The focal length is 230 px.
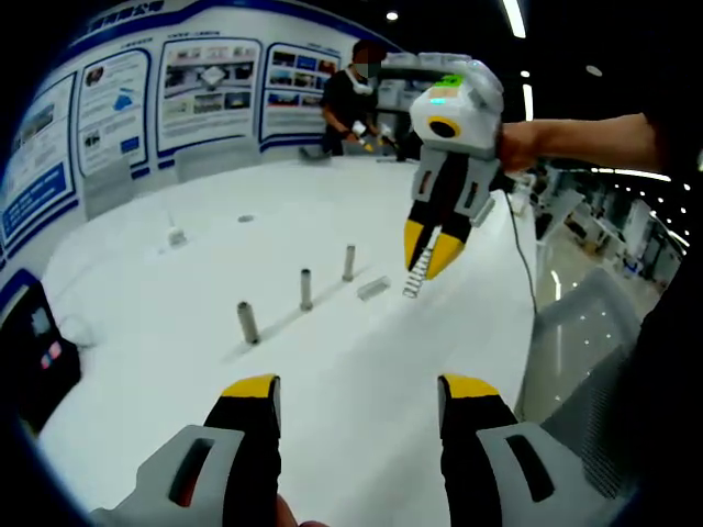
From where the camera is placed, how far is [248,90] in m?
1.496

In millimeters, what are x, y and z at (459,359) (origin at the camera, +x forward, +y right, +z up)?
(250, 128, -111)

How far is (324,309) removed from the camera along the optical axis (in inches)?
11.74

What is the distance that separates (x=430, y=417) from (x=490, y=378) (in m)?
0.099

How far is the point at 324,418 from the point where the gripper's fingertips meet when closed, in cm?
10.8

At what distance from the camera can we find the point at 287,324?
270 millimetres

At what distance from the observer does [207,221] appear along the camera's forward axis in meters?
0.465

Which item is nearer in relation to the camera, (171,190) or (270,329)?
(270,329)

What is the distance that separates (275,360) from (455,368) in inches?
8.07

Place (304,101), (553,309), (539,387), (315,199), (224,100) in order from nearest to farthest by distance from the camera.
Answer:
(539,387) < (553,309) < (315,199) < (224,100) < (304,101)

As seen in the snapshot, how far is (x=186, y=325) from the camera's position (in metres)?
0.235

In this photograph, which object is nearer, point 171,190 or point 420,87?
point 171,190

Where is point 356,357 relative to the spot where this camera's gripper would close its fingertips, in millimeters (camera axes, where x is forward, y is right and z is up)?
(129, -2, -39)

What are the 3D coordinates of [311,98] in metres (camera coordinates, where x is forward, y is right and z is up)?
(2.017, -0.477, 1.863)

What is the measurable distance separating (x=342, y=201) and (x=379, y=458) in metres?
0.598

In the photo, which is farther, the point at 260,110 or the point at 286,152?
the point at 286,152

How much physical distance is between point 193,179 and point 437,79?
2636mm

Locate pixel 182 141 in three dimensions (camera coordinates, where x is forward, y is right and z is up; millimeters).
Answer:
(1327, -1438, 1068)

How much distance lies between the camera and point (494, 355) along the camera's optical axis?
0.256m

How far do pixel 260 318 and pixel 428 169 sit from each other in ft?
0.839

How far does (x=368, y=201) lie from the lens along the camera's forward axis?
65.8cm

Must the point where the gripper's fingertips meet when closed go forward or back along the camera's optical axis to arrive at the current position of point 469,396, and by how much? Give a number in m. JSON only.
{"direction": "back", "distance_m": 0.035}

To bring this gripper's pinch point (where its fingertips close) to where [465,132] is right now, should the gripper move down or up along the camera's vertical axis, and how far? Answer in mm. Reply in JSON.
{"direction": "up", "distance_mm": 164}

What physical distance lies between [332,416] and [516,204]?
1.111m

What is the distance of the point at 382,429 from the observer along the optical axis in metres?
0.177

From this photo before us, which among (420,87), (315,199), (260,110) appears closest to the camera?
(315,199)

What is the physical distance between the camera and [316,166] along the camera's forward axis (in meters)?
1.013
